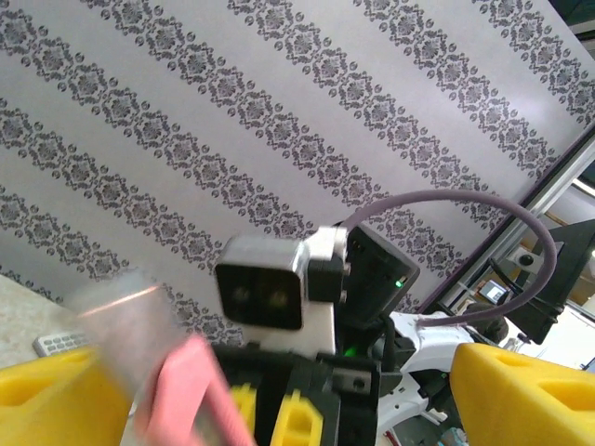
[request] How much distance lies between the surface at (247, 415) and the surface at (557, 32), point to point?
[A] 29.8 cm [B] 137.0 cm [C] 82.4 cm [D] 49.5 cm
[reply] [C] 82.4 cm
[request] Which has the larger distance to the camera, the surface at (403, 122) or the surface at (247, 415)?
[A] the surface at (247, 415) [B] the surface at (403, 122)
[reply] [B] the surface at (403, 122)
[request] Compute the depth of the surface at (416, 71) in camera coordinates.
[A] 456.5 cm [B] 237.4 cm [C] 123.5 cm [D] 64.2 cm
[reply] [D] 64.2 cm
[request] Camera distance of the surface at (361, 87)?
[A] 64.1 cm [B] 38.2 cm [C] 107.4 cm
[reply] [A] 64.1 cm
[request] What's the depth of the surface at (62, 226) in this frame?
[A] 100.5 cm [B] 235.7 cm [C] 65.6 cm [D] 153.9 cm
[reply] [C] 65.6 cm
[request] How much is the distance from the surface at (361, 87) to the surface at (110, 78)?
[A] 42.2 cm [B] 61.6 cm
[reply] [A] 42.2 cm
